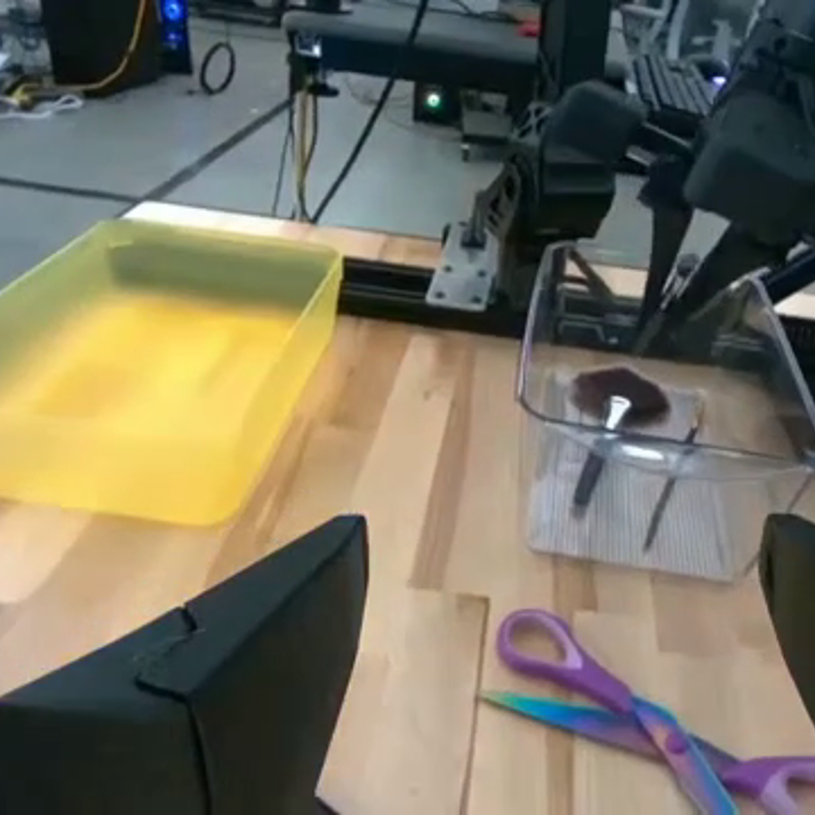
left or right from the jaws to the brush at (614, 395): Right.
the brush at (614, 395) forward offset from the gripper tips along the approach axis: 0.42 meters.
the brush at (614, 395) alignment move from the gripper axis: Right 0.07 meters and down 0.12 meters.
